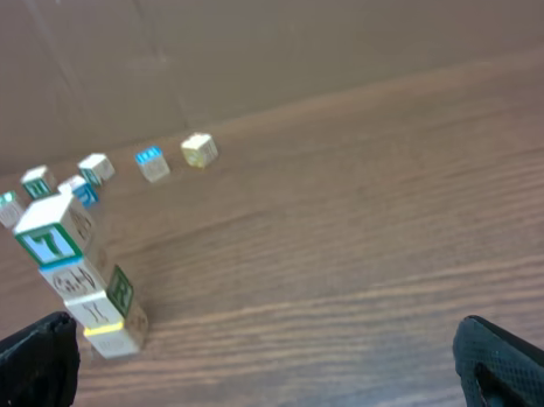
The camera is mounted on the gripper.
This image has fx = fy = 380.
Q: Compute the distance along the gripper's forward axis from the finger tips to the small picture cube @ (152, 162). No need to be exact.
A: 378 millimetres
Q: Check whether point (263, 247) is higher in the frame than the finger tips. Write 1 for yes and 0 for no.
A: 1
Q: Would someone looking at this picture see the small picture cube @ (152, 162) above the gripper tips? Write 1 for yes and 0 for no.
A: 1
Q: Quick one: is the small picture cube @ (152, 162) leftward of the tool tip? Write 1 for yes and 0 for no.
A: 1
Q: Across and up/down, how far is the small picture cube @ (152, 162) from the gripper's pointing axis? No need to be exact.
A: left: 157 millimetres and down: 89 millimetres
